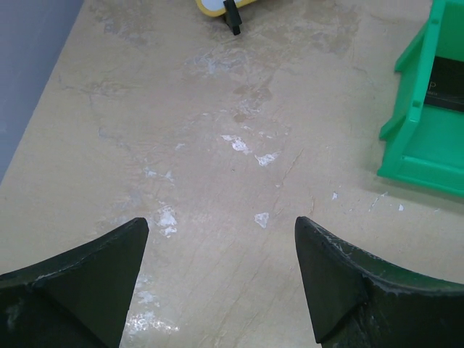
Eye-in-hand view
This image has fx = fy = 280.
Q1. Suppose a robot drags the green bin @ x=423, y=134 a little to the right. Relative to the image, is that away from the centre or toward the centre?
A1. away from the centre

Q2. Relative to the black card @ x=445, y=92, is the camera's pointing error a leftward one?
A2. yes

